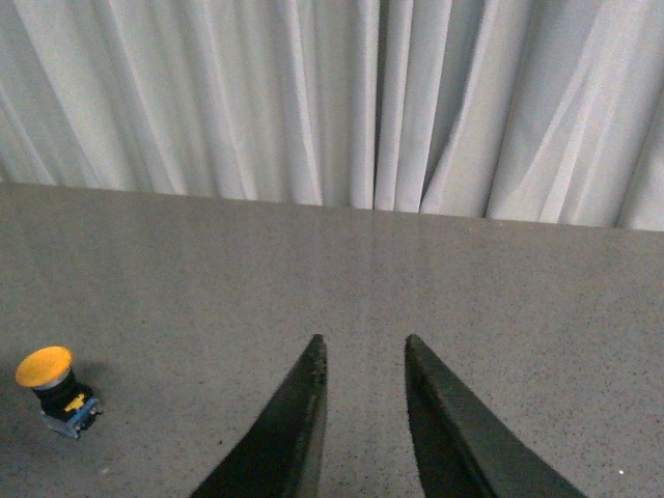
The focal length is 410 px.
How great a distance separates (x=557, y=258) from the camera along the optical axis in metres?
0.546

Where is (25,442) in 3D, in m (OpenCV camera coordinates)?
(-0.258, 0.159, 0.344)

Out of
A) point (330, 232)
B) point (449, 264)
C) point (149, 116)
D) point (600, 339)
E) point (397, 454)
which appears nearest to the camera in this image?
point (397, 454)

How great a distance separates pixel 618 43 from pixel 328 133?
0.378 m

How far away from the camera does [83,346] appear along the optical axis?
43.9cm

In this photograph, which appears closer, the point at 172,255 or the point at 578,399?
the point at 578,399

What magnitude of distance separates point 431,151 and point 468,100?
92 mm

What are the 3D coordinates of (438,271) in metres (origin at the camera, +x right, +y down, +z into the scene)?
(0.136, 0.022, 0.532)

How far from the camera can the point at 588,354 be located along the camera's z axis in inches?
15.91

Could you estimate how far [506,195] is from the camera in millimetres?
603

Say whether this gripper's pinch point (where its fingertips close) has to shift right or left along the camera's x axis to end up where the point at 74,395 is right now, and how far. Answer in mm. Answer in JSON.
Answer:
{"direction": "left", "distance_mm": 219}

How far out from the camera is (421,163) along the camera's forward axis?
0.603 metres

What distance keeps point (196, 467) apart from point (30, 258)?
1.475 feet

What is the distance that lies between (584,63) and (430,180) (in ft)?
0.784

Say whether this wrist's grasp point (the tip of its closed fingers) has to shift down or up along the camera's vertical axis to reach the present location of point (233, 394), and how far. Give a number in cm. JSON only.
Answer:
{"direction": "down", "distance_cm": 10.7}

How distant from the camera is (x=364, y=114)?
0.583 meters

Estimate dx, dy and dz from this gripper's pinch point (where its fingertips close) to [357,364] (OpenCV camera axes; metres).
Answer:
(0.017, 0.086, 0.305)

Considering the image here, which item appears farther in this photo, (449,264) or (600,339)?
(449,264)

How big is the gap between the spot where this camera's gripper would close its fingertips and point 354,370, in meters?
0.313

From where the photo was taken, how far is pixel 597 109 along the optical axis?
515 mm

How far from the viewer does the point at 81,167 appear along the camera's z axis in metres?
0.783

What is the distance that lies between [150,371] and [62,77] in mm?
554

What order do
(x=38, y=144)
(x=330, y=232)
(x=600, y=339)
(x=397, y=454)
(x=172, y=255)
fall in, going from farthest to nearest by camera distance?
1. (x=38, y=144)
2. (x=330, y=232)
3. (x=172, y=255)
4. (x=600, y=339)
5. (x=397, y=454)

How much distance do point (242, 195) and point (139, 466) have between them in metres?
0.491

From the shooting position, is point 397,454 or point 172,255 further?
point 172,255

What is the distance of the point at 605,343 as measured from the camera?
1.363 feet

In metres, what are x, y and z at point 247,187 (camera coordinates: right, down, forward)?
(-0.149, -0.117, 0.726)
